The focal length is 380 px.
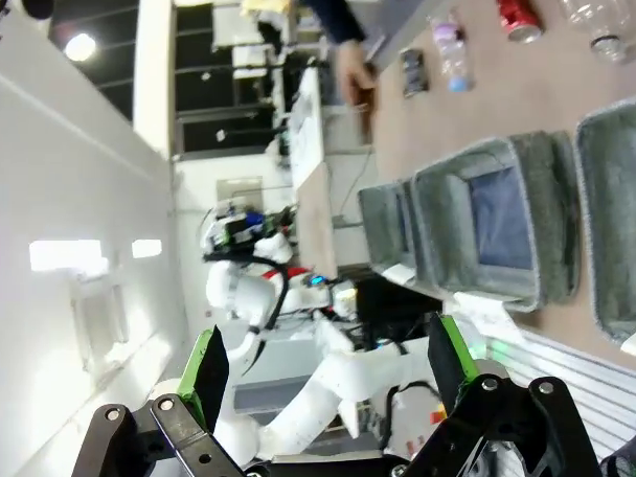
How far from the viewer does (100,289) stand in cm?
277.4

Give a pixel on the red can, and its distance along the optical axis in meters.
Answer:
(517, 9), 0.401 meters

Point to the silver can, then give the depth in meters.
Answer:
(411, 72), 0.769 meters

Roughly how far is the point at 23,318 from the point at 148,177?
2958 mm

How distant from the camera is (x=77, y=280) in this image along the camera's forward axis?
241.9 cm

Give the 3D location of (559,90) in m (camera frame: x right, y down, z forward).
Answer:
(0.324, -0.199, 0.415)

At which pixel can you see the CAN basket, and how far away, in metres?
[622, 223], 0.310 metres

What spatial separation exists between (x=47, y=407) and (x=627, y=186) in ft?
8.48

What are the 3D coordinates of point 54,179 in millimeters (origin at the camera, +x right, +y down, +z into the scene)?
(-1868, -426, 2252)

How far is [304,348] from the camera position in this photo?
16.063ft

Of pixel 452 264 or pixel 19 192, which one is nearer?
pixel 452 264

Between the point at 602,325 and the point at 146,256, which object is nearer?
the point at 602,325

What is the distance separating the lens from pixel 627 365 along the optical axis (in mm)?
328

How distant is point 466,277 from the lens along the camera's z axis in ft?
2.17

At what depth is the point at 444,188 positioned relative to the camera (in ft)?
2.21

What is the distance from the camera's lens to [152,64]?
4397mm

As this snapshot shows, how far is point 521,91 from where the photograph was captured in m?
0.49

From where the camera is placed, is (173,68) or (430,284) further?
(173,68)

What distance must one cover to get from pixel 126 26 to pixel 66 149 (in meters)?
2.83

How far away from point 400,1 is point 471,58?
7.617 feet
